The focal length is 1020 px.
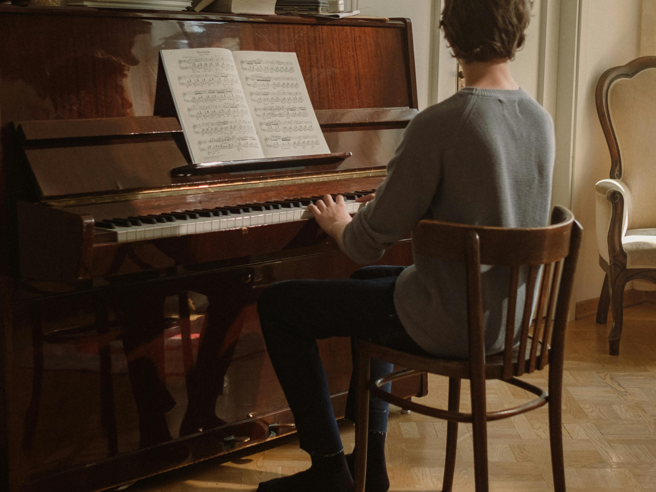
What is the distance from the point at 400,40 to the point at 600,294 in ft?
6.19

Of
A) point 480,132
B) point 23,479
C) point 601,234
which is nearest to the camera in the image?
point 480,132

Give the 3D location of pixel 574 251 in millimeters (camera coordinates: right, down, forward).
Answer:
(548, 13, 2256)

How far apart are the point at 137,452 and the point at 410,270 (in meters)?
0.90

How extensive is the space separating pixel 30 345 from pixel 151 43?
31.5 inches

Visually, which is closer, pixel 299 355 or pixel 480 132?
pixel 480 132

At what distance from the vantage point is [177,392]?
2704mm

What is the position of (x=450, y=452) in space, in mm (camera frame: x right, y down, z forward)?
(321, 539, 2693)

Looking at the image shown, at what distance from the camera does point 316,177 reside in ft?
8.85

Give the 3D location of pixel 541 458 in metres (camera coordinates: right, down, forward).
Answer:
(0.62, 0.61, 2.96)

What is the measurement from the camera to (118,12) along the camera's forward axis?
8.26 ft

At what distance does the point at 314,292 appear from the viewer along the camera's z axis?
2394 millimetres

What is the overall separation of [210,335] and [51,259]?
24.3 inches

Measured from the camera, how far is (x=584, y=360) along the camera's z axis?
13.0ft

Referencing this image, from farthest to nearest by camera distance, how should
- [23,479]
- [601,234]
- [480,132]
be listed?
[601,234], [23,479], [480,132]

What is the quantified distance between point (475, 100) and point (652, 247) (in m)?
2.12

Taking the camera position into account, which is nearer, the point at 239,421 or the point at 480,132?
the point at 480,132

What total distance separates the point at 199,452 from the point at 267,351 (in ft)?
1.07

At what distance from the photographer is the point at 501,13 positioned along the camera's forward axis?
2133mm

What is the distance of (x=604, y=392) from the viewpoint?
356 centimetres

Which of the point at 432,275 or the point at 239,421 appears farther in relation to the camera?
the point at 239,421

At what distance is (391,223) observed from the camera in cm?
216

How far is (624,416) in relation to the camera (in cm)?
332
